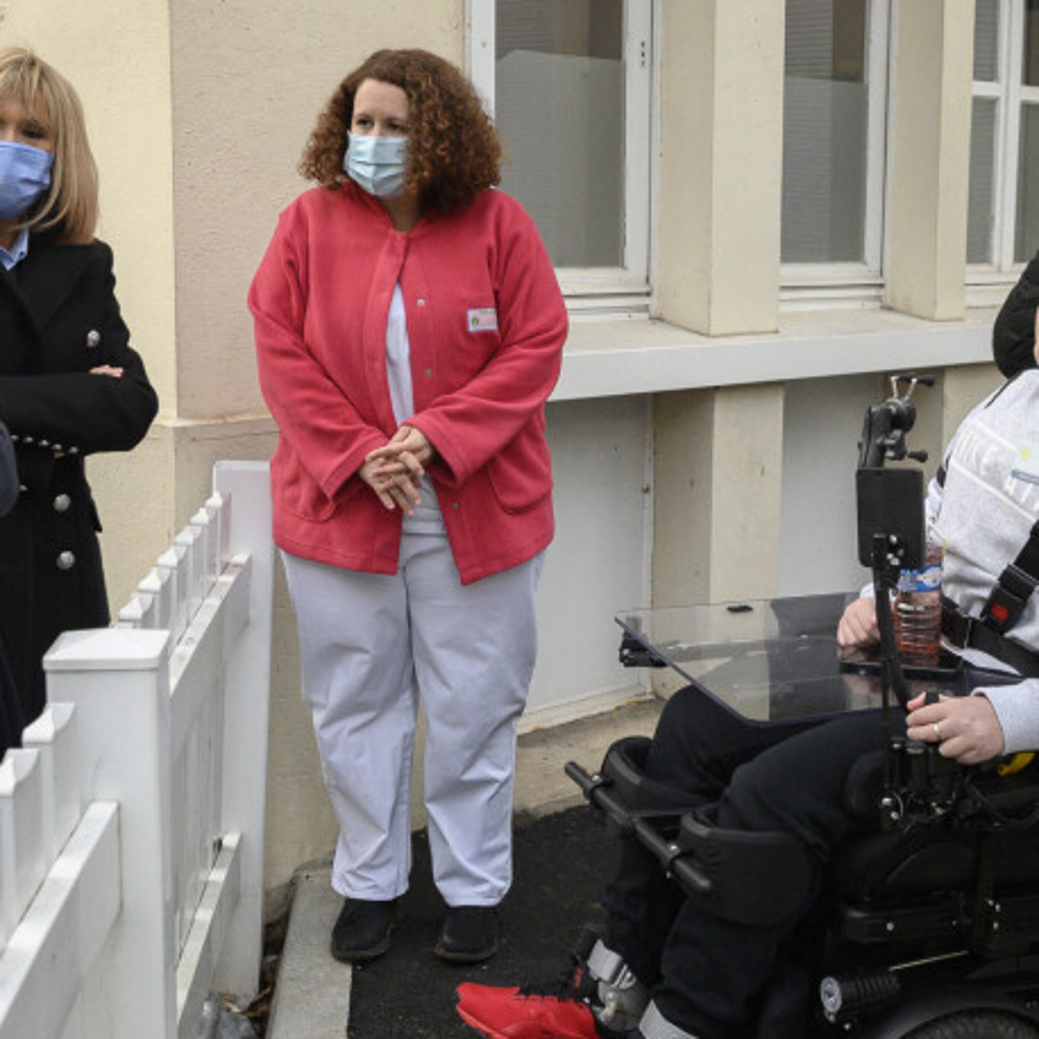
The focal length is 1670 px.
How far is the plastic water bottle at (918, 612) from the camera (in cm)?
283.6
